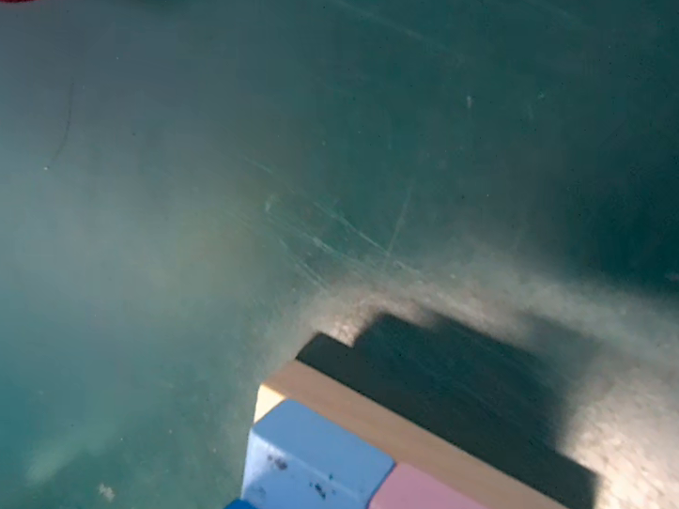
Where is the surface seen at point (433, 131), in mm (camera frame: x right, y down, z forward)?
(19, -24, 127)

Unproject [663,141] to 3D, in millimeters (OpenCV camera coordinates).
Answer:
(55, -18, 107)

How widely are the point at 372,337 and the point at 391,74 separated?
5.6 centimetres

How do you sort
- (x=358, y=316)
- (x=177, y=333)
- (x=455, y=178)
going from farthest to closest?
(x=177, y=333)
(x=358, y=316)
(x=455, y=178)

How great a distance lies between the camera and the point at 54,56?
18.1 cm

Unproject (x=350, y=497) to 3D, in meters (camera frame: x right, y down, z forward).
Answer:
(0.002, 0.043, 0.125)

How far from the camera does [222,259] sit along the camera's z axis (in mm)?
167

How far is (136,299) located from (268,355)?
4.9cm

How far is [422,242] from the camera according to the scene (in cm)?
13.5

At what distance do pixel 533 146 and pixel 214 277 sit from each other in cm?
9.0

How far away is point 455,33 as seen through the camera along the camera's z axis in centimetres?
12.0

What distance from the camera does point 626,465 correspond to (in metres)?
0.126

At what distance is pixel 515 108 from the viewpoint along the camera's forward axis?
0.387 feet

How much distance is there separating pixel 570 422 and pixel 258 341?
78 millimetres

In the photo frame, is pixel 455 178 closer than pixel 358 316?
Yes

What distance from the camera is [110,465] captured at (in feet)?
0.715

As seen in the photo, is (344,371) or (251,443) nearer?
(251,443)

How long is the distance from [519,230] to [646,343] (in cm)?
2.9

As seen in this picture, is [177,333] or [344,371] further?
[177,333]

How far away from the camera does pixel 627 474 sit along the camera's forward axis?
0.413 ft

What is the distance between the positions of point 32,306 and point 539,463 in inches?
6.75

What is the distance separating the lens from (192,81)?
0.512ft

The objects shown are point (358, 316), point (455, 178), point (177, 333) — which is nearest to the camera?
point (455, 178)
